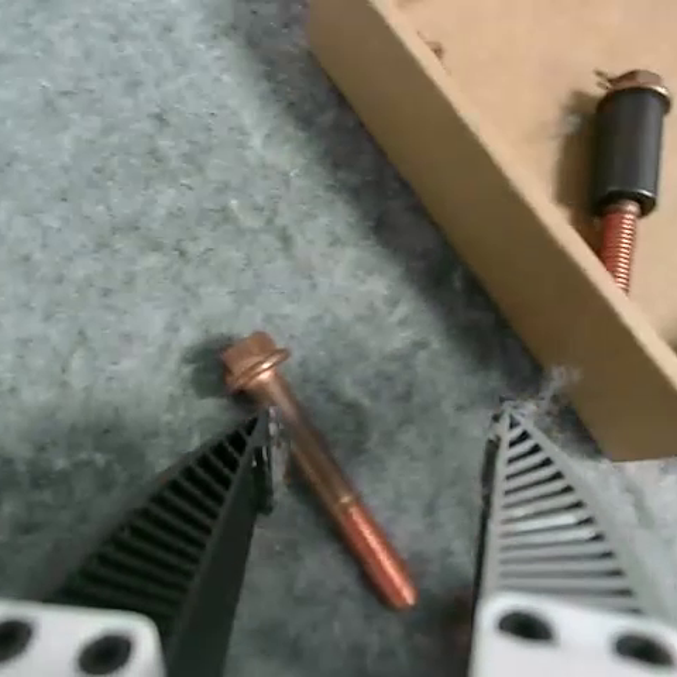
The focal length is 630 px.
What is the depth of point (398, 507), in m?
0.158
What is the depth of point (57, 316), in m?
0.157
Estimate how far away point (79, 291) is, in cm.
15.9
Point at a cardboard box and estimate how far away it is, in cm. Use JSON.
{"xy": [502, 239], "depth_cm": 15.7}
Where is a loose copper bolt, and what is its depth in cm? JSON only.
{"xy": [313, 459], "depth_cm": 15.2}
